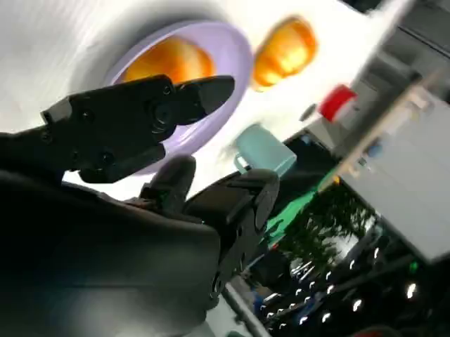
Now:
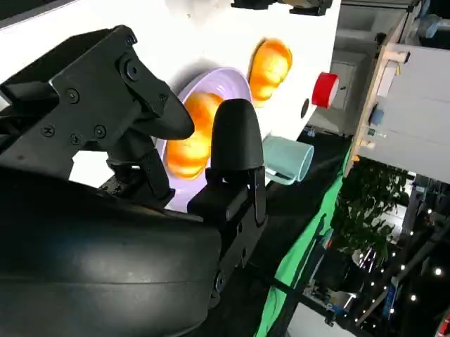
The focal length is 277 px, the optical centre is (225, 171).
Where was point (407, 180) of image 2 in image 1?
[371, 217]
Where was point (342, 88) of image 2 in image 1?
[355, 109]
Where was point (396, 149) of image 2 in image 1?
[376, 186]
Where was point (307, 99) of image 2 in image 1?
[314, 104]
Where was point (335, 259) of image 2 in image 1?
[275, 259]
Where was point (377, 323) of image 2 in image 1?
[288, 323]
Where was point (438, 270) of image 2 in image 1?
[358, 301]
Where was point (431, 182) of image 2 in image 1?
[390, 228]
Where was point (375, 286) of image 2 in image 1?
[300, 293]
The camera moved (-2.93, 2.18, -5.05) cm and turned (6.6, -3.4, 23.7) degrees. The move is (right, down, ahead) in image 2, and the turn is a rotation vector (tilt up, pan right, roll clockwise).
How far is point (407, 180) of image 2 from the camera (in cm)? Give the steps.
In image 1: (371, 217)
Lens distortion: small
Without the rotation = (371, 217) rotated by (-6.6, 3.4, -23.7) degrees = (408, 182)
Shift in y = 182 - 180 = 2 px, too small to triangulate
Depth ≈ 428.8 cm
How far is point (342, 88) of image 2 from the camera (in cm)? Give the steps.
In image 1: (355, 109)
Lens distortion: small
Without the rotation = (355, 109) rotated by (-6.6, 3.4, -23.7) degrees = (341, 90)
Shift in y = 90 - 88 = 2 px, too small to triangulate
Depth ≈ 222.4 cm
